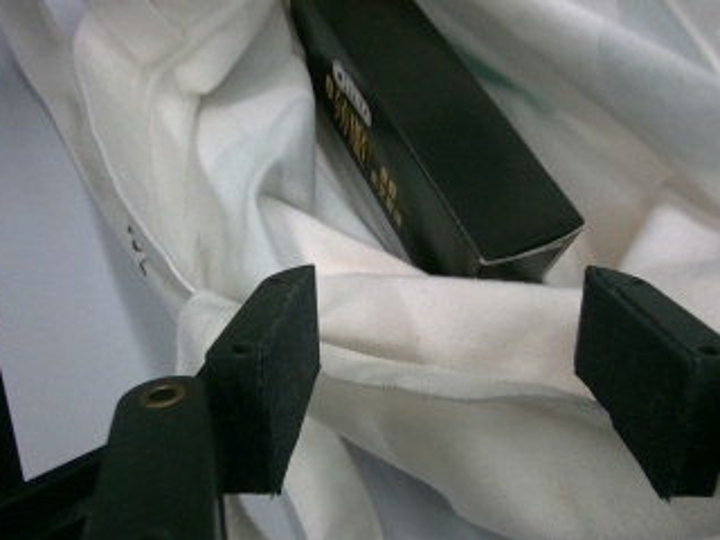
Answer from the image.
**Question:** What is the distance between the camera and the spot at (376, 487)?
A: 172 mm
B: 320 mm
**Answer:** A

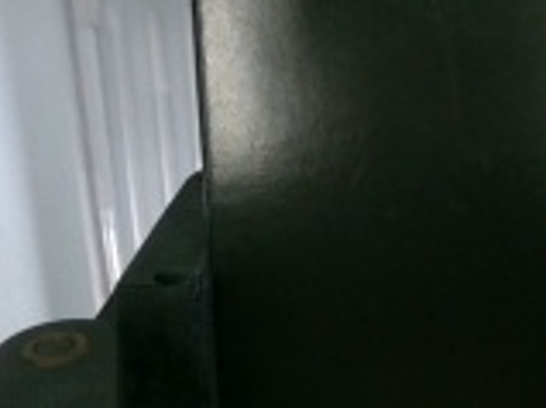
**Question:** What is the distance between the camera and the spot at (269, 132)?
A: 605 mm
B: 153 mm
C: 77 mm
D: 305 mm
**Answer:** C

